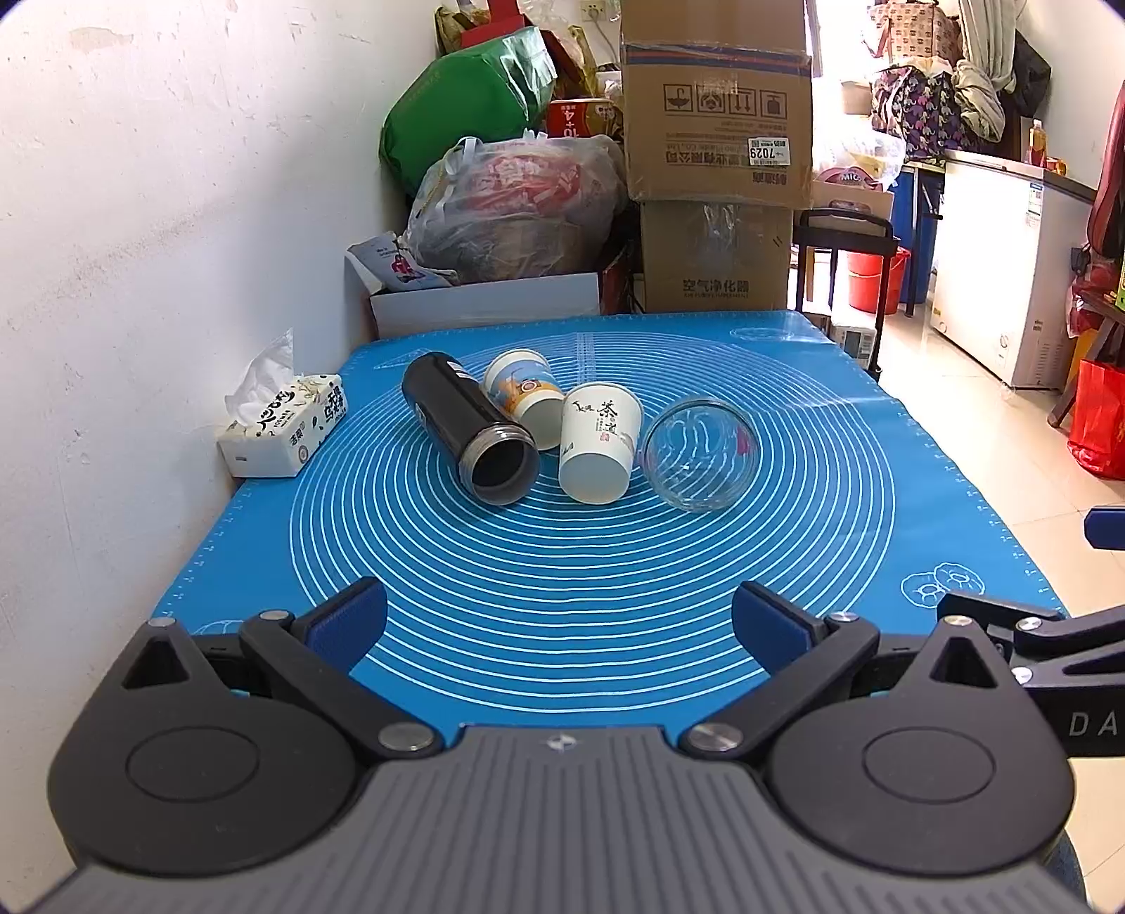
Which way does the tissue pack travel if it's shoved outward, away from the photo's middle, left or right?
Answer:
Left
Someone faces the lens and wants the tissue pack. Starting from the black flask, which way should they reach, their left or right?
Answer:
Right
